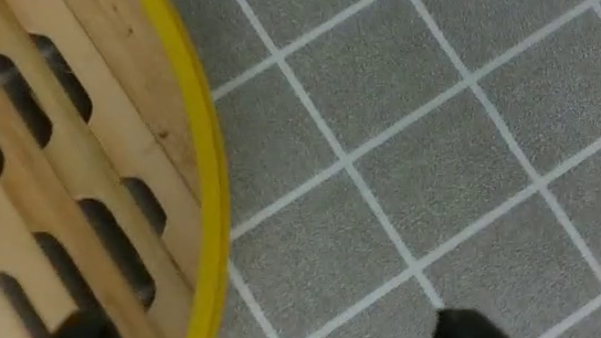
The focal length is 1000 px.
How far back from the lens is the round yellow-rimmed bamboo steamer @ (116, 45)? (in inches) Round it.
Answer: 10 in.
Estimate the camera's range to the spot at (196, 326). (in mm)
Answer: 237 mm.
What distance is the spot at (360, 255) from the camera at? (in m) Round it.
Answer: 0.29 m.
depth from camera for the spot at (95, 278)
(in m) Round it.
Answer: 0.26 m.
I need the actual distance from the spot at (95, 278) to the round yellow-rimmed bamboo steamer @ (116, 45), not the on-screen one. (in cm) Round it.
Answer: 6 cm.
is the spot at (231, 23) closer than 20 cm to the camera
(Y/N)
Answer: N.
